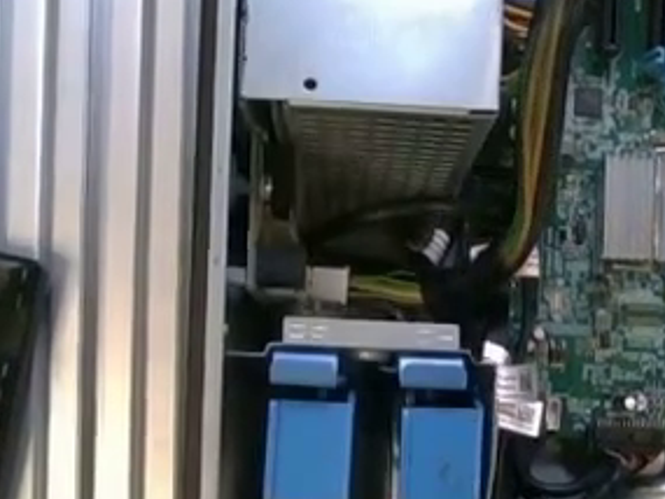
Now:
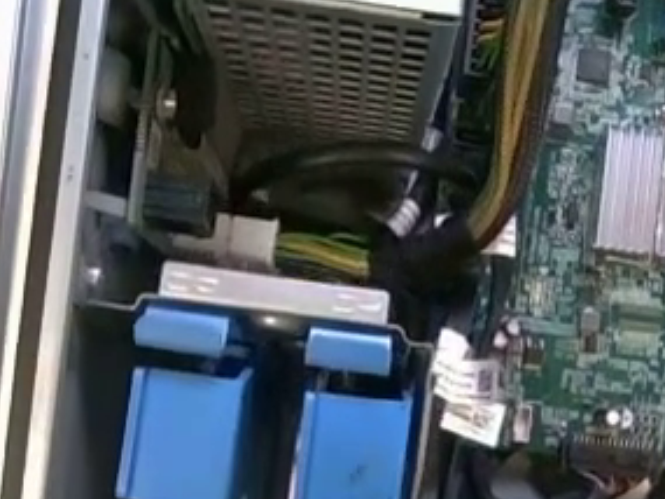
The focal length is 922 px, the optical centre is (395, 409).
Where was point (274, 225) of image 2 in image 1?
[345, 271]
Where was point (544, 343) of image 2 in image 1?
[566, 344]
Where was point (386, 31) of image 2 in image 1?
[438, 123]
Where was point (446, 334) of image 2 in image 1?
[488, 346]
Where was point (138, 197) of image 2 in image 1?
[253, 265]
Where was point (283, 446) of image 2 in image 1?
[379, 449]
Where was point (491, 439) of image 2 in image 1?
[533, 430]
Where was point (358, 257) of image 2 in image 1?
[412, 289]
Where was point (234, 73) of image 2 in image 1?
[308, 154]
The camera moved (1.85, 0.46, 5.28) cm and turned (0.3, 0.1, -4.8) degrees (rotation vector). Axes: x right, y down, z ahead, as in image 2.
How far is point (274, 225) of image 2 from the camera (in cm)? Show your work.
Same point in image 1: (345, 271)
Lens distortion: small
With the camera's turn undone = (345, 271) rotated by (-0.3, -0.1, 4.8) degrees = (355, 272)
Parallax in x = 355 − 274 = 81 px
Pixels from centre = 355 − 395 = -40 px
Depth = (focal length × move right − pixels from centre × move ahead) / parallax = (922 × 1.85 − (-40) × 5.28) / 81 = (1705.7 − (-211.2)) / 81 = 1916.9 / 81 = 23.7 cm
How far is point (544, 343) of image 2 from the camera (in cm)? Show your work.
Same point in image 1: (566, 344)
Lens distortion: small
With the camera's turn undone = (566, 344) rotated by (-0.3, -0.1, 4.8) degrees = (569, 363)
Parallax in x = 569 − 544 = 25 px
Pixels from centre = 569 − 395 = 174 px
Depth = (focal length × move right − pixels from centre × move ahead) / parallax = (922 × 1.85 − 174 × 5.28) / 25 = (1705.7 − 918.72) / 25 = 786.98 / 25 = 31.5 cm
